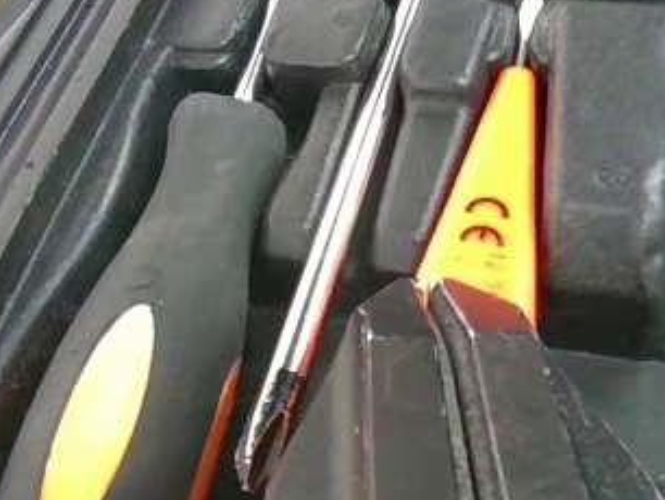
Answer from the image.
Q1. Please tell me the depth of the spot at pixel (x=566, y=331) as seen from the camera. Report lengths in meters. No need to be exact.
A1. 0.11

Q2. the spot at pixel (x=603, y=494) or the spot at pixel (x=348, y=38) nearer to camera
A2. spot at pixel (x=603, y=494)

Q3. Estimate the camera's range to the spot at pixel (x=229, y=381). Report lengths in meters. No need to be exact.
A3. 0.11

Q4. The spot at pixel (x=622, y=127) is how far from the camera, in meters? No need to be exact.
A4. 0.12

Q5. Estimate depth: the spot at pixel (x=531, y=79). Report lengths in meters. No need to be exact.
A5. 0.13

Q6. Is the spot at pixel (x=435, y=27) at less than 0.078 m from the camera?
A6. no

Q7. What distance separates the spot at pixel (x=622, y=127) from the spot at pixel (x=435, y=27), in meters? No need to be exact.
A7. 0.03

